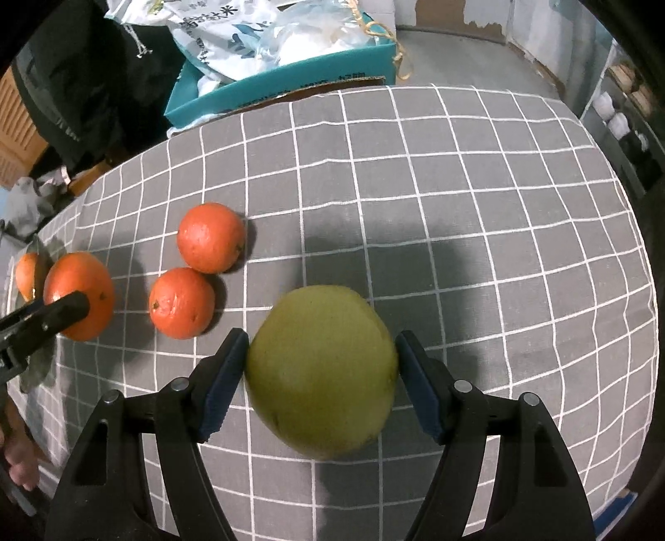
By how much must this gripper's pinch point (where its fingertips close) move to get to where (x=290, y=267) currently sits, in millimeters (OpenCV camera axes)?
(-21, -38, 33)

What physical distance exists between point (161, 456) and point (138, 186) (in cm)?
25.5

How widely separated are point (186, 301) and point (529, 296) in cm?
20.9

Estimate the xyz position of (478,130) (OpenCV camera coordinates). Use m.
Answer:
(0.122, -0.108, 0.152)

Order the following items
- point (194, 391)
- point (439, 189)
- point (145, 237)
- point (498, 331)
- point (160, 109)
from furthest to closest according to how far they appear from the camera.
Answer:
point (160, 109)
point (145, 237)
point (439, 189)
point (498, 331)
point (194, 391)

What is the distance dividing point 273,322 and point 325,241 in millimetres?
74

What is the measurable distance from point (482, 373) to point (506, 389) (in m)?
0.021

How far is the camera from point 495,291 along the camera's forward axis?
0.131m

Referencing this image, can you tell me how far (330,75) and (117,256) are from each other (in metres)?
0.338

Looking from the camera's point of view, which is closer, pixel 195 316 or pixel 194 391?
pixel 194 391

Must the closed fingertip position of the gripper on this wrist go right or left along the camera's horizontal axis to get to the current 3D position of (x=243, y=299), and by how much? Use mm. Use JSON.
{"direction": "left", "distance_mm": 52}

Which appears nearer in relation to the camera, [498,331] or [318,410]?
[318,410]

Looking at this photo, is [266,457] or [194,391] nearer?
[194,391]

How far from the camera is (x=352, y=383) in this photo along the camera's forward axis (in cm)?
8.4

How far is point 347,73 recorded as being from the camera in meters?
0.275

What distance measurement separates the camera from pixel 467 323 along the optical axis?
130 mm

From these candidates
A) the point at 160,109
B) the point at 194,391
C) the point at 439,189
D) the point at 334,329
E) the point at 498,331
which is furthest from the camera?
the point at 160,109

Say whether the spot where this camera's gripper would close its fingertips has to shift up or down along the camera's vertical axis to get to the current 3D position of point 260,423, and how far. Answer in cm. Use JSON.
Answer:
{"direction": "down", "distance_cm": 5.9}

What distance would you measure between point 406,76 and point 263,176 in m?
0.300

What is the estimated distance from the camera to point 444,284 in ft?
0.460

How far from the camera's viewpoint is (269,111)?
0.566ft

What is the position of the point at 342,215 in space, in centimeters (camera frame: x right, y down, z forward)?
(1.4, -3.5, 16.3)

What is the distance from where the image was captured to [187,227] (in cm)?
14.0

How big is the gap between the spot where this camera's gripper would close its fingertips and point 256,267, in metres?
0.069

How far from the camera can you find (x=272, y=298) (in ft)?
0.523

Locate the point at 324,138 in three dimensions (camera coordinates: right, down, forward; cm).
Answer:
(0.2, -9.6, 17.1)

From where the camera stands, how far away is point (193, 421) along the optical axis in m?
0.061
